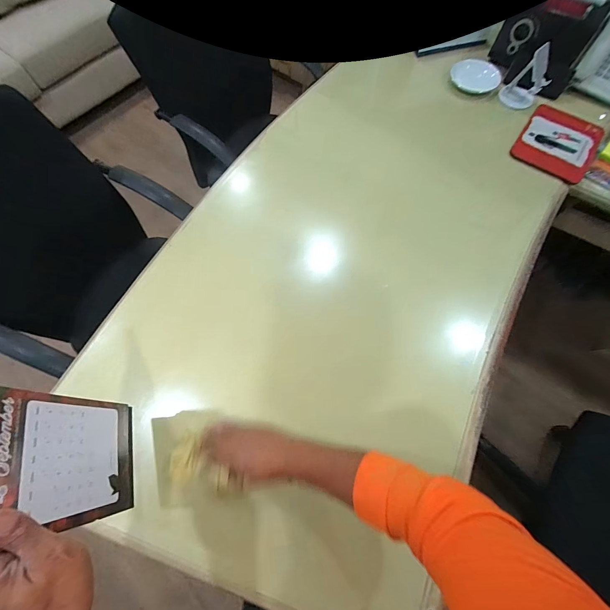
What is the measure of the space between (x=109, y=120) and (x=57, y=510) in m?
2.234

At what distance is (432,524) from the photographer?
315 mm

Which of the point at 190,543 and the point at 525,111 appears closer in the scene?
the point at 190,543

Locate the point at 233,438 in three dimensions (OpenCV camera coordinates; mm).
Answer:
(-120, 225, 505)

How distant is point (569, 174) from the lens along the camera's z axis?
754mm

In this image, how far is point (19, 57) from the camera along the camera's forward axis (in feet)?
4.721

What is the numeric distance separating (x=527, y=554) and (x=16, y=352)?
0.987 metres

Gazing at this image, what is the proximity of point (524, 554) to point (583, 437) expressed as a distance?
0.884 m

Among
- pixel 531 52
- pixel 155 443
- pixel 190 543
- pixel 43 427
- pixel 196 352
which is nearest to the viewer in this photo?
pixel 43 427

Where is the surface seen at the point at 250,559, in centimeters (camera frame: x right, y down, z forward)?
(-8.9, 41.7, 49.0)

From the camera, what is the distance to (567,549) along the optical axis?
105.3cm

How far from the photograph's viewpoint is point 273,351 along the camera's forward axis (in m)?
0.637

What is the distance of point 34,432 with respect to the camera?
313 millimetres

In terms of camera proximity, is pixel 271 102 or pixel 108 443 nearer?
pixel 108 443

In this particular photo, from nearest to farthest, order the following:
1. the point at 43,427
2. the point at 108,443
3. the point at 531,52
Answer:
the point at 43,427, the point at 108,443, the point at 531,52

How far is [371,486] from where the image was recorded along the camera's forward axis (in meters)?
0.377

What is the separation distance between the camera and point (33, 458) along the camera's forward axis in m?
0.305

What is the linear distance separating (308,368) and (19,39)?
2.180 meters

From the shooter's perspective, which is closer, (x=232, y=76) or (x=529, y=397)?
(x=232, y=76)

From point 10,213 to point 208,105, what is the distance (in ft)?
2.459

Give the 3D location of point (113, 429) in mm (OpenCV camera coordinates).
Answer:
(-274, 177, 427)

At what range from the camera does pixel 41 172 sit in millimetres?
782

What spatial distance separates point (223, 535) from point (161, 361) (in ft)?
1.058
